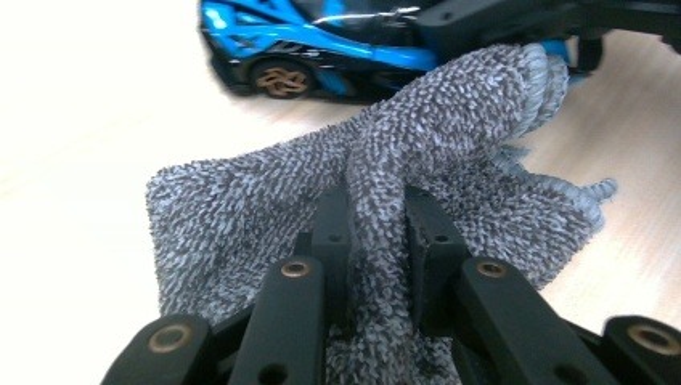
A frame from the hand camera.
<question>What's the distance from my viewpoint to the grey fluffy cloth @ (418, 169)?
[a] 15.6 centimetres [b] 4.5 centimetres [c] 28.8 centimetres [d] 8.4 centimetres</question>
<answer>[d] 8.4 centimetres</answer>
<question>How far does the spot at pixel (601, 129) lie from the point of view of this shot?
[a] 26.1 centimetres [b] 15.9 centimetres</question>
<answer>[b] 15.9 centimetres</answer>
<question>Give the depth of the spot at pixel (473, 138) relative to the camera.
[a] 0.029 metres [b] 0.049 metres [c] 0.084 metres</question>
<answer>[c] 0.084 metres</answer>
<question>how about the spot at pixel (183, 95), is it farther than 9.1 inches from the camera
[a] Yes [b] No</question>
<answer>[b] No</answer>
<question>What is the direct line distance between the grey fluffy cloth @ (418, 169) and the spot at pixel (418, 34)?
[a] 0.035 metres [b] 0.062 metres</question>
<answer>[b] 0.062 metres</answer>
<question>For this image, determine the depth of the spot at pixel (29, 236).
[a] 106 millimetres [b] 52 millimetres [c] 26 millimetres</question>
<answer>[a] 106 millimetres</answer>
